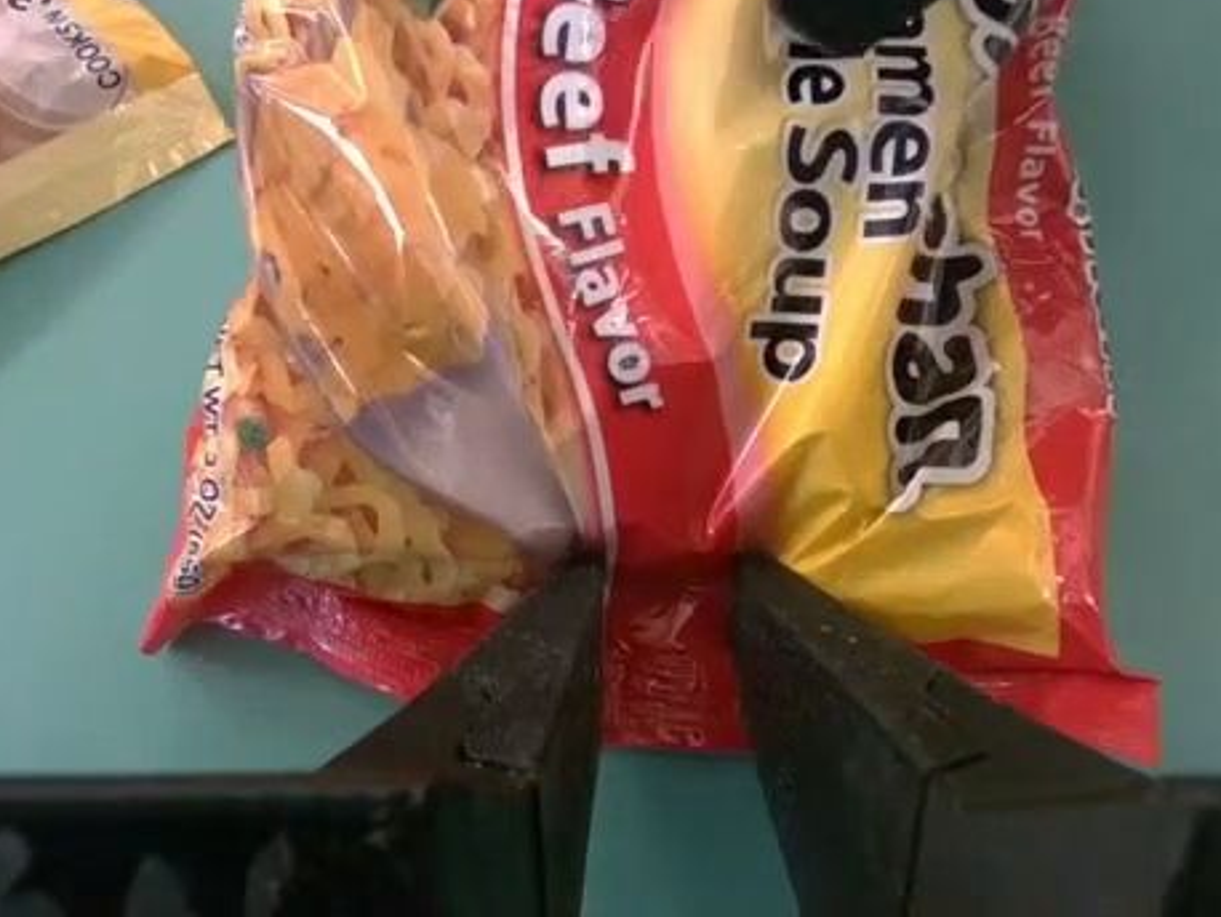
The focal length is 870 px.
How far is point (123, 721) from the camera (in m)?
0.117
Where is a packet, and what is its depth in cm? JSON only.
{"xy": [667, 321], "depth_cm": 9.4}
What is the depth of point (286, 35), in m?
0.099
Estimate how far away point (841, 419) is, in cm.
9.5
